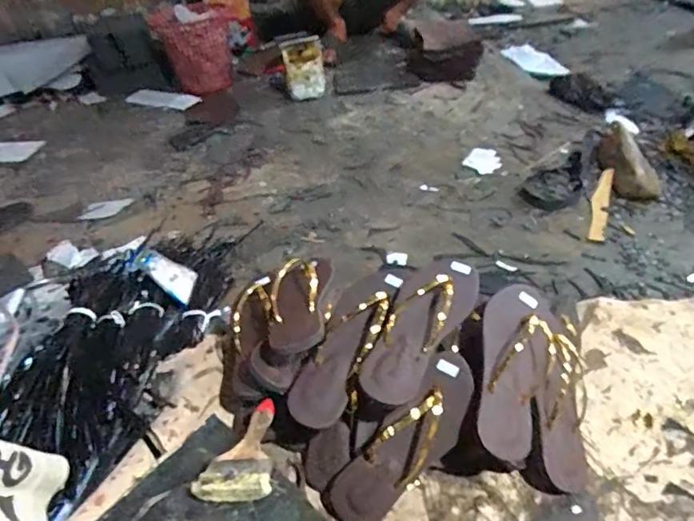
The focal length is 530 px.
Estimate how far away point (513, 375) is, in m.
0.629
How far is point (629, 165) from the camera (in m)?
1.115
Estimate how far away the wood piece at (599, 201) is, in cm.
110.0
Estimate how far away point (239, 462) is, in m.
0.599
